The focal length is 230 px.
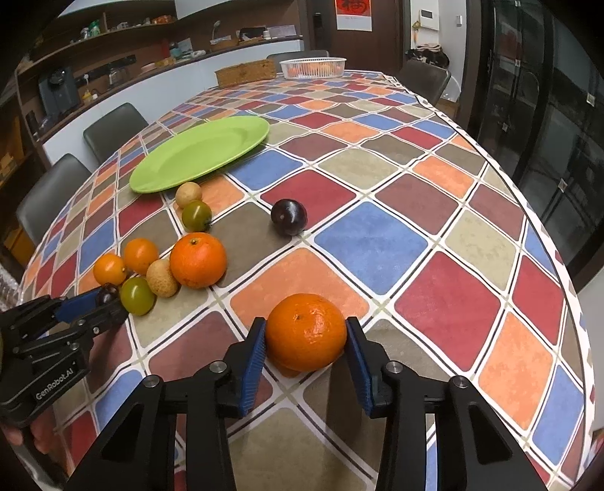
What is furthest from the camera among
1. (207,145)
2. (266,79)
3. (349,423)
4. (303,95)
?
(266,79)

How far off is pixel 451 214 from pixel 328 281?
0.135 m

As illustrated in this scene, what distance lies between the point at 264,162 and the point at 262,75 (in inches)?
32.34

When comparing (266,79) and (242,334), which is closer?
(242,334)

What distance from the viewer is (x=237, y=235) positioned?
0.597 feet

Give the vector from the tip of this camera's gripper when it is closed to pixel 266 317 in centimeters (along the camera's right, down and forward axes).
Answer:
(-2.5, -0.2, 0.9)

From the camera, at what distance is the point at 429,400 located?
6.0cm

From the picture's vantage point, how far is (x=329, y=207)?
19.4 cm

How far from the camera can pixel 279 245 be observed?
0.172 metres

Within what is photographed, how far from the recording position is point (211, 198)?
0.219 meters

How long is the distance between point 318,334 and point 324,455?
0.068 m

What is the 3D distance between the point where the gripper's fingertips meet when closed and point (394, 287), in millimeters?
61

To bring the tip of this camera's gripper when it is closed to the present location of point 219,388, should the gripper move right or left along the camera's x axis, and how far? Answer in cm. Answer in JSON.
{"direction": "left", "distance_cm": 3.0}

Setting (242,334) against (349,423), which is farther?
(242,334)

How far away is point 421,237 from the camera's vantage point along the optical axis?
0.167 m

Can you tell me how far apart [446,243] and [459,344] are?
82mm

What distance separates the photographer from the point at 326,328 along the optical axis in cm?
9.8

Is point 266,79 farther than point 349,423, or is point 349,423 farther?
point 266,79

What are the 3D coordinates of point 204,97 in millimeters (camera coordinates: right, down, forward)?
(-397, -639, 688)

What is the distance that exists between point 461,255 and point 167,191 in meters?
0.317

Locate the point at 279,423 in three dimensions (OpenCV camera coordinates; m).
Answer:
(-0.014, 0.085, 0.099)

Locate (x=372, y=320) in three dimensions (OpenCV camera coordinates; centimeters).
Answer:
(3.9, 3.6, 13.1)

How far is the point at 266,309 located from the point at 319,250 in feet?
0.184

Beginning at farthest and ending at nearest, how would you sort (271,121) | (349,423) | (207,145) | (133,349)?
(271,121)
(207,145)
(133,349)
(349,423)

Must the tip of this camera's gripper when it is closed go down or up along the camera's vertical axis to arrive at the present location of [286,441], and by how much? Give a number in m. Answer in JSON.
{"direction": "down", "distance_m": 0.057}

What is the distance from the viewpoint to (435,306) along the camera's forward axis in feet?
0.431

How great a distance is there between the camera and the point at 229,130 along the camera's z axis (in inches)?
12.73
